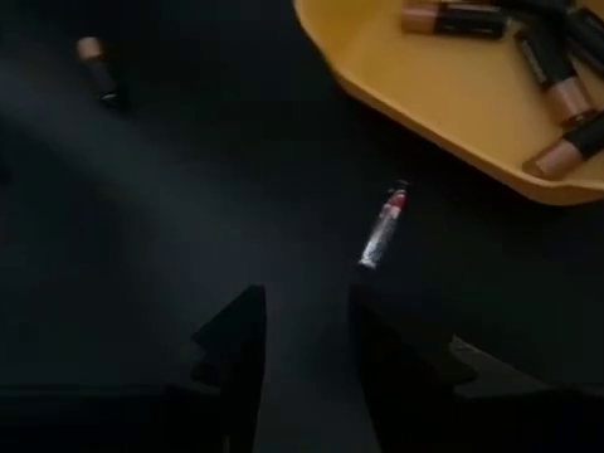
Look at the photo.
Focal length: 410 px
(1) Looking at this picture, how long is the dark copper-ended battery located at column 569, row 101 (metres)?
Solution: 0.048 metres
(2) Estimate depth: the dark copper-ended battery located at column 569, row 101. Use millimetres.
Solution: 172 millimetres
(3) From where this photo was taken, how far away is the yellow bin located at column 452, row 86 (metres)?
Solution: 0.196 metres
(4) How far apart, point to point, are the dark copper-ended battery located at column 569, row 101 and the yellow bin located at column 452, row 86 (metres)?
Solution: 0.048 metres
